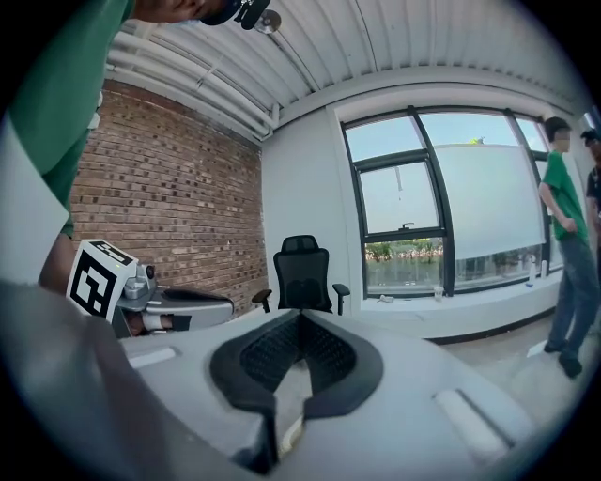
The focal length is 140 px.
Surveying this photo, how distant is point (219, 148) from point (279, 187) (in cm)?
81.5

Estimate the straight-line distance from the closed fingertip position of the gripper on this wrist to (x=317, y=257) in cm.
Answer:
118.7

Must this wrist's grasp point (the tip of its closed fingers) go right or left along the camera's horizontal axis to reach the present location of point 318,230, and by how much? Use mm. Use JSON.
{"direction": "right", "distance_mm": 179}

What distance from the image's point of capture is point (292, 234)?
1572 mm

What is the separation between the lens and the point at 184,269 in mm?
931

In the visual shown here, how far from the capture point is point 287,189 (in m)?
1.600

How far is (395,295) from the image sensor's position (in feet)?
4.233

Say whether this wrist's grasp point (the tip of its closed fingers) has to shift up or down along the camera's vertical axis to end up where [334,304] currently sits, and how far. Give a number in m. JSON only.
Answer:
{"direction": "down", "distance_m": 0.616}

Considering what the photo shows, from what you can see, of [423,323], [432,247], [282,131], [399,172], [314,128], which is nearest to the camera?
[423,323]

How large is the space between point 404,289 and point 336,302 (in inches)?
29.95

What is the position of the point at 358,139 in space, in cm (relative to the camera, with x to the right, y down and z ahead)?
(70.4, -124.8, 148.4)

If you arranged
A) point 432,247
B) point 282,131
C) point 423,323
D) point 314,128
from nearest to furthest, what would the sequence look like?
point 423,323, point 432,247, point 314,128, point 282,131

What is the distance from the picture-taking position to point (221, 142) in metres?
1.257

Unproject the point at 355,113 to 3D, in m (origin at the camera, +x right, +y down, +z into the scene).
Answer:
(0.658, -1.552, 1.334)

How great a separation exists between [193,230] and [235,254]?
475 mm

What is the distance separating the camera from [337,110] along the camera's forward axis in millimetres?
1304

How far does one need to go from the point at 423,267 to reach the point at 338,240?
3.169 ft

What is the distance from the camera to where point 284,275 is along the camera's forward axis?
125.8 centimetres

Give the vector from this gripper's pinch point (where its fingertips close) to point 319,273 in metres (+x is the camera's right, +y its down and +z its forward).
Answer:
(0.168, 0.257, 1.137)

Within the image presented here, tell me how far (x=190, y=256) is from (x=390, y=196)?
199.3cm

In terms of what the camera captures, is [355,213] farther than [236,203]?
No

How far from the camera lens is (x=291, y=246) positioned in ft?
4.261

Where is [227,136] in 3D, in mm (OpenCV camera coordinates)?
(-863, -1198, 1325)

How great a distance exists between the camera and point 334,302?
4.430 feet

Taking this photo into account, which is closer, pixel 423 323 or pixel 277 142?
pixel 423 323

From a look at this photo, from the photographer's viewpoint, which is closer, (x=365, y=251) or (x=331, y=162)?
(x=331, y=162)

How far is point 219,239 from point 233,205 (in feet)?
1.318
